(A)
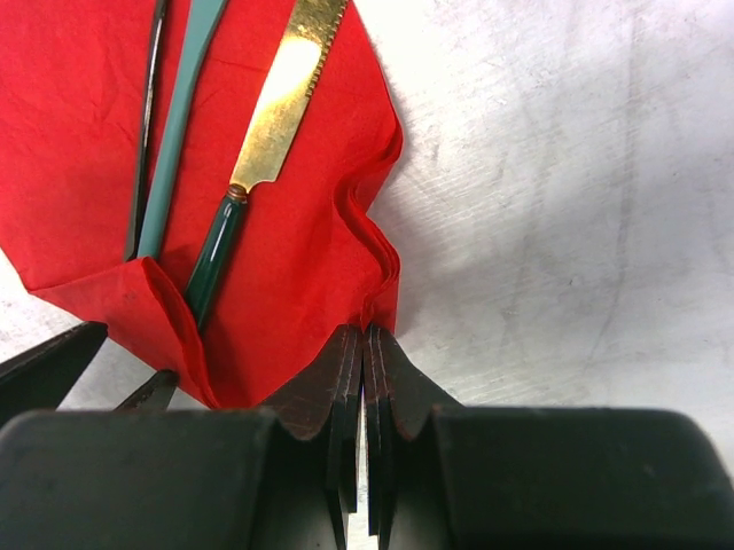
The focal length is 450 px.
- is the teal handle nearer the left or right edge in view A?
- left
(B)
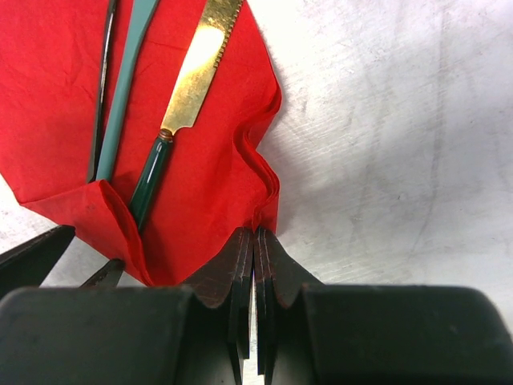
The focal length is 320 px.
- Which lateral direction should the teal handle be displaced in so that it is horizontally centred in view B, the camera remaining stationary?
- right
